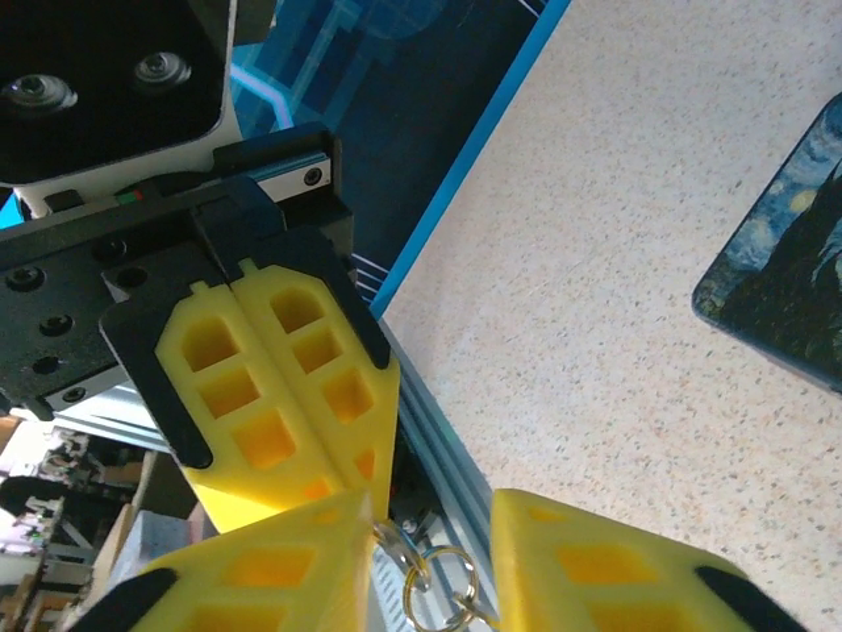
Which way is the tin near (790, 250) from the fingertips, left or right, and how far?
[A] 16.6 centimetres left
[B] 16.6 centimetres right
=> B
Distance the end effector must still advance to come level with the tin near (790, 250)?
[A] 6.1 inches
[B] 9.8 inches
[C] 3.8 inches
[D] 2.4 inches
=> A
